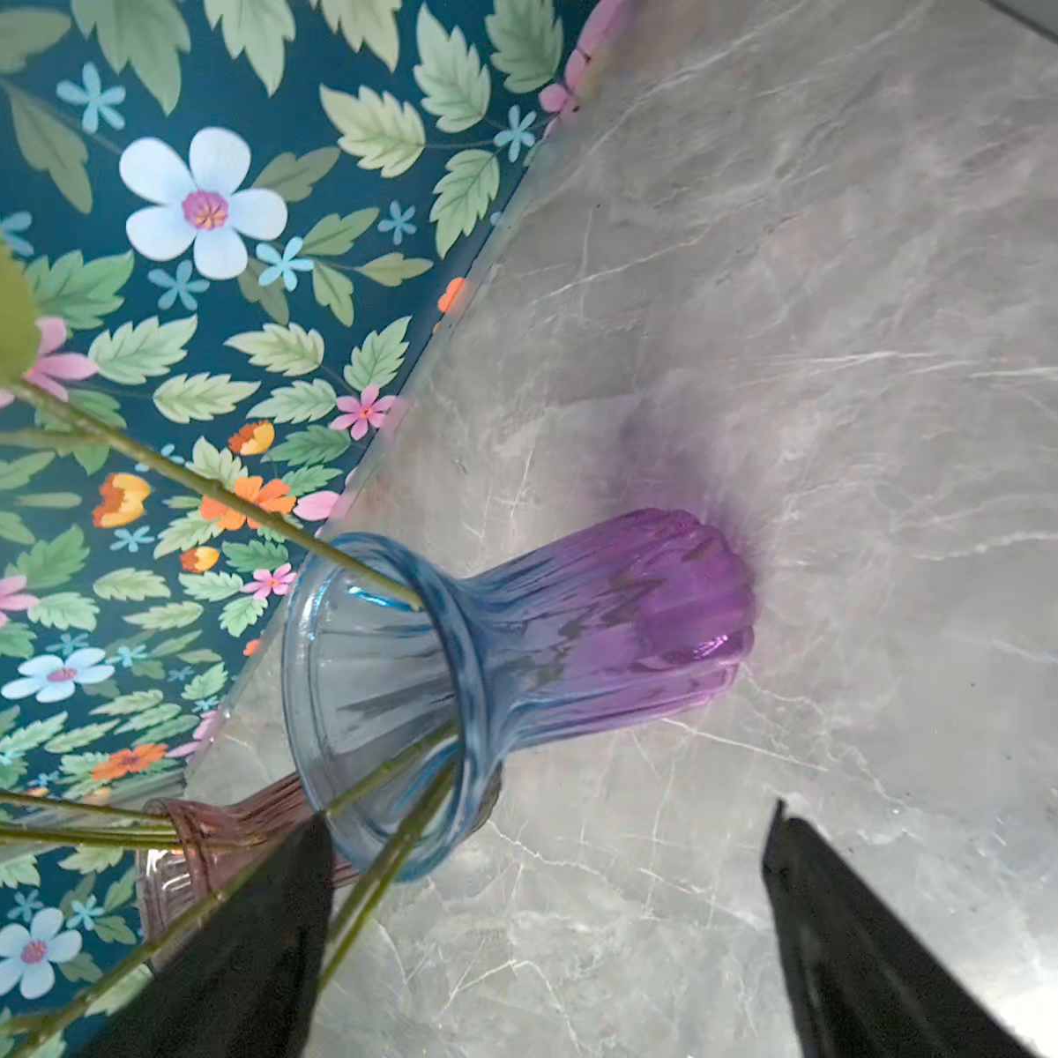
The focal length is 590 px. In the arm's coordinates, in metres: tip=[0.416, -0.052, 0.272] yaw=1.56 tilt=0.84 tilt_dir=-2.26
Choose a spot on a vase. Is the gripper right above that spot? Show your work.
Vase: pixel (627, 666)
Spot straight below the gripper: (885, 641)
Offset right in the picture ≈ -0.077 m
Offset up in the picture ≈ -0.006 m
Picture right, in the arm's axes = (cos(yaw), sin(yaw)) = (cos(1.56), sin(1.56)) = (0.011, 1.000)
Picture up, in the arm's axes = (-sin(yaw), cos(yaw)) = (-1.000, 0.011)
Move = offset right × picture right + offset up × picture up = -0.077 × (0.011, 1.000) + (-0.006) × (-1.000, 0.011) = (0.005, -0.077) m
Target = tip + move = (0.416, -0.052) + (0.005, -0.077) = (0.421, -0.129) m
Distance to move = √(0.005² + (-0.077)²) = 0.077 m
Lined up (within 0.02 m)? 0.077 ≥ 0.02, so no
